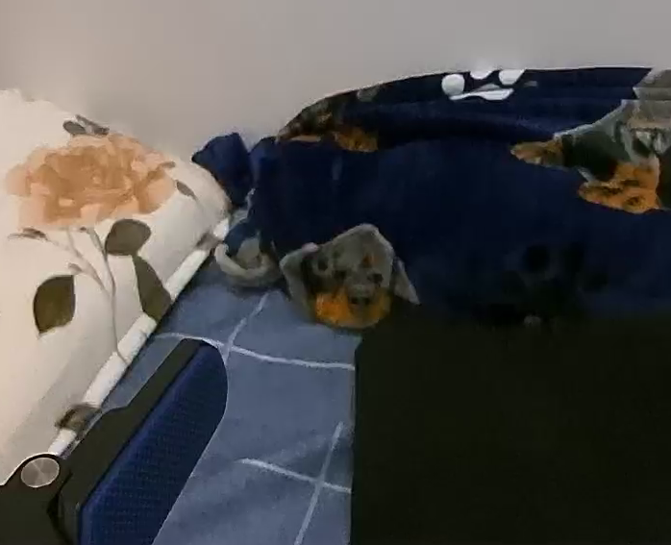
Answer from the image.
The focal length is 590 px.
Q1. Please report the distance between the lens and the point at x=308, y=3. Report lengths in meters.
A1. approximately 0.541 m

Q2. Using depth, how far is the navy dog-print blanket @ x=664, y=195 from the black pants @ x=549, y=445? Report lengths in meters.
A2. approximately 0.210 m

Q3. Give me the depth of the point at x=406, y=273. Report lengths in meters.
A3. approximately 0.453 m

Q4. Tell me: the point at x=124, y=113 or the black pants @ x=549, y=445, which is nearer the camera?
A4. the black pants @ x=549, y=445

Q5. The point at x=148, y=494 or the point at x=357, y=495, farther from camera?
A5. the point at x=357, y=495

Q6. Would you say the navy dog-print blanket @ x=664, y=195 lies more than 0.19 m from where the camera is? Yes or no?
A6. yes

